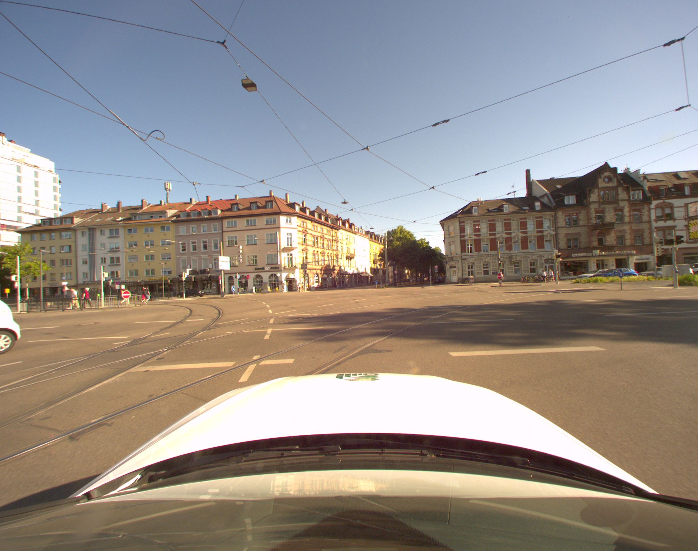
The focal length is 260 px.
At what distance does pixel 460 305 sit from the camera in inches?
479

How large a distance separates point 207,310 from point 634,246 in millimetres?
58657

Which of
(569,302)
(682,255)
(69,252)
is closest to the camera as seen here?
(569,302)

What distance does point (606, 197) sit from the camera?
41439 millimetres

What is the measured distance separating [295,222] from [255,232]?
7.38 metres

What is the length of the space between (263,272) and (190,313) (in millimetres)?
34340

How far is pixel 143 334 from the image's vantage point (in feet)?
28.0

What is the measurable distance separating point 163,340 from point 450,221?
45694 mm

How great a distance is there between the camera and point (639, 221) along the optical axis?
41.5 m

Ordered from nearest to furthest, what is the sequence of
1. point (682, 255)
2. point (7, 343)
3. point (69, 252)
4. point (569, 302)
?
point (7, 343) < point (569, 302) < point (682, 255) < point (69, 252)

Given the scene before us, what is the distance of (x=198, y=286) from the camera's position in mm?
49404

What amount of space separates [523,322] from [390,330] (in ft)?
13.1

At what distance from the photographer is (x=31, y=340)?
22.6 feet

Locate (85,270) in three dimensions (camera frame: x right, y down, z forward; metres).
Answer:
(-53.38, -0.67, 51.96)

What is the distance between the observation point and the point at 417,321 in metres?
8.34

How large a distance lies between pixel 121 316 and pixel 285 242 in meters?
34.7

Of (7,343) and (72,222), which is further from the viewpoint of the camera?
(72,222)

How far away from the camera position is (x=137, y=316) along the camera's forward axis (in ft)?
45.0

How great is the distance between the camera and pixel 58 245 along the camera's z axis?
52.7m

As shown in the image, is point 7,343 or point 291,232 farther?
point 291,232

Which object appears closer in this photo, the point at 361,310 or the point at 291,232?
the point at 361,310

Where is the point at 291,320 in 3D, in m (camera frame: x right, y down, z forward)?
(-2.38, 1.75, 9.97)

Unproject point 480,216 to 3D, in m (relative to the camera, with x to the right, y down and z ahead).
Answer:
(21.00, -9.44, 43.50)
